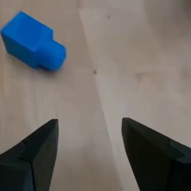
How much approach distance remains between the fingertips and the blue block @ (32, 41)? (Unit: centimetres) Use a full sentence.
The forward distance from the fingertips along the tool axis to the blue block @ (32, 41) is 6.5 cm.
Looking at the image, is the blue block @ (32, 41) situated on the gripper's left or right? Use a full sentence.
To grasp the blue block @ (32, 41), the jaws have to slide left.
